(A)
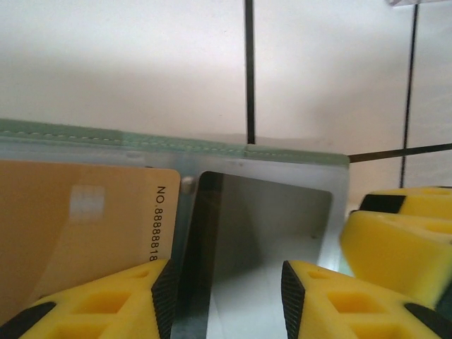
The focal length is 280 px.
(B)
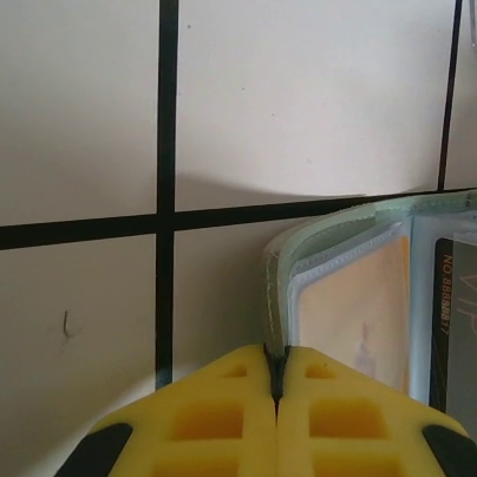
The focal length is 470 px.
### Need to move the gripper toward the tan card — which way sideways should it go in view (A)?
left

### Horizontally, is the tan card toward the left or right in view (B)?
right

